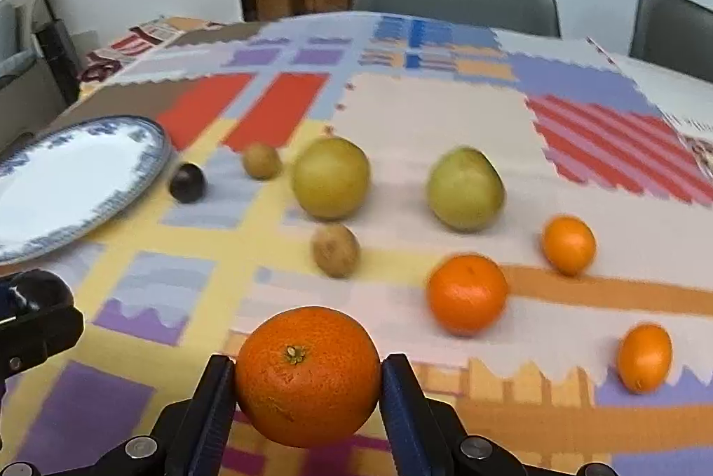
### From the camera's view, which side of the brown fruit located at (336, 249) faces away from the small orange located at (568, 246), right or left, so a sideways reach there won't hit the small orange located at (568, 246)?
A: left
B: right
A: left

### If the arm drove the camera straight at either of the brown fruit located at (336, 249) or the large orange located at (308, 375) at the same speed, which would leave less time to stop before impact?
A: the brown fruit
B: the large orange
B: the large orange

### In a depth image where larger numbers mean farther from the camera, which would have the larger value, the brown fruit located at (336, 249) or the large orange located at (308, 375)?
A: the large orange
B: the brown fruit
B: the brown fruit

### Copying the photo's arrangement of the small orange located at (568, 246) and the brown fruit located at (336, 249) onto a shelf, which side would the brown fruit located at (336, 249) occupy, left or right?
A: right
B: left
B: left

